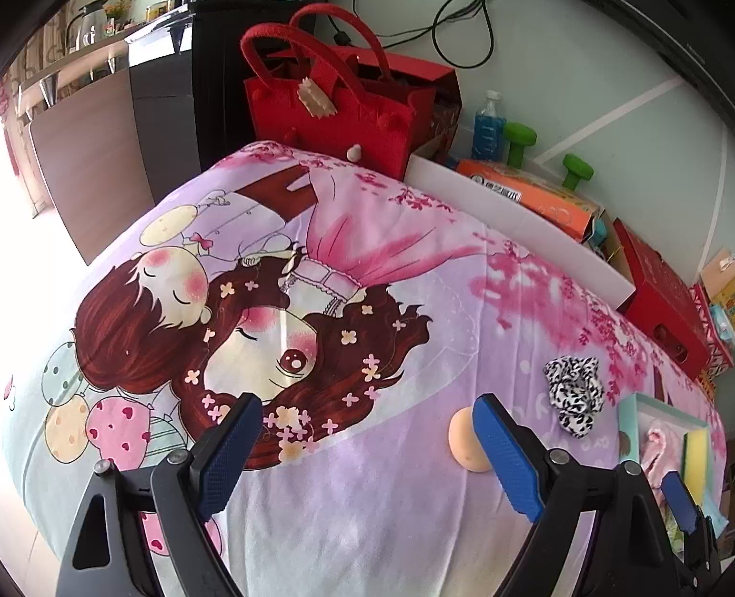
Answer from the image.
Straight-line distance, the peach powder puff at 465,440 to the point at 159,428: 0.211 m.
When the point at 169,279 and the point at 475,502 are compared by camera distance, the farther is the point at 169,279.
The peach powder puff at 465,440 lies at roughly 0.171 m from the camera.
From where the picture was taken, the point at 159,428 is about 0.150 m away.
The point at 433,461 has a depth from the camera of 0.172 m.
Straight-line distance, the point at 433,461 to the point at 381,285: 0.154 m.
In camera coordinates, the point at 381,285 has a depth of 0.262 m.
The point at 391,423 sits 0.185 m from the camera.
